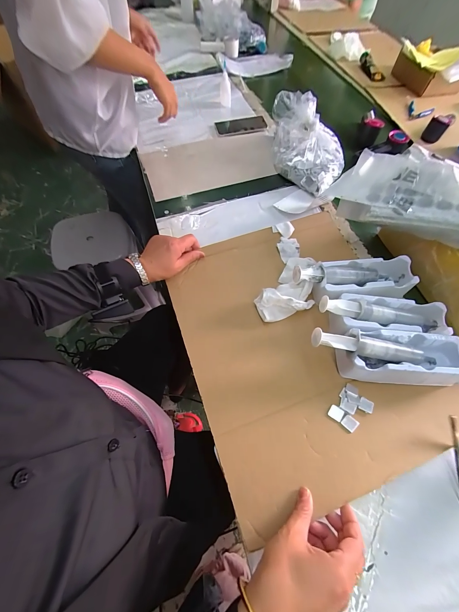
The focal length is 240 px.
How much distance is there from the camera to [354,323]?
1.335 ft

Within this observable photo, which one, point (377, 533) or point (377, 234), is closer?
point (377, 533)

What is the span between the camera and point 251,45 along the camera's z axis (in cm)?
111.2

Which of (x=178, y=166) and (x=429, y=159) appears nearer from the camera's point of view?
(x=429, y=159)

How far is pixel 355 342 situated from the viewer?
1.201 ft

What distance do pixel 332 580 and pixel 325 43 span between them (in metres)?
1.84

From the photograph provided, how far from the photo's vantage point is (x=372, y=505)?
0.32 metres

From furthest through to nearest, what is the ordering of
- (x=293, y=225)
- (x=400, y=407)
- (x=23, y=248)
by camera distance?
1. (x=23, y=248)
2. (x=293, y=225)
3. (x=400, y=407)

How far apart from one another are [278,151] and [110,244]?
71.1cm

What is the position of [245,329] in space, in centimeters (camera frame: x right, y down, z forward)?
(3.2, 4.8, 46.0)

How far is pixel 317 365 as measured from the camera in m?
0.42

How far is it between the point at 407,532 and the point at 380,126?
95.0cm

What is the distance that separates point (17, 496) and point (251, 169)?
30.66 inches

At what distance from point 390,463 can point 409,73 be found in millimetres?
1353

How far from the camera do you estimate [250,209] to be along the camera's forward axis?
618 millimetres

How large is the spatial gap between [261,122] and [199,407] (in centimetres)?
110.2

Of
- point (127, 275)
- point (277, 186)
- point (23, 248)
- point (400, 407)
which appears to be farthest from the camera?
point (23, 248)

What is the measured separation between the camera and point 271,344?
1.469ft

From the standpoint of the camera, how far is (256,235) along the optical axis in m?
0.56

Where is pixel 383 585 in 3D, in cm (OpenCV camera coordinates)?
(19.8, 36.0, 27.9)

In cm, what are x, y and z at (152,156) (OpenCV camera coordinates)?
(-22.0, -42.4, 73.5)

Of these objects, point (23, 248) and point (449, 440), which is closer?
point (449, 440)

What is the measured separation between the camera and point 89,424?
21.5 centimetres
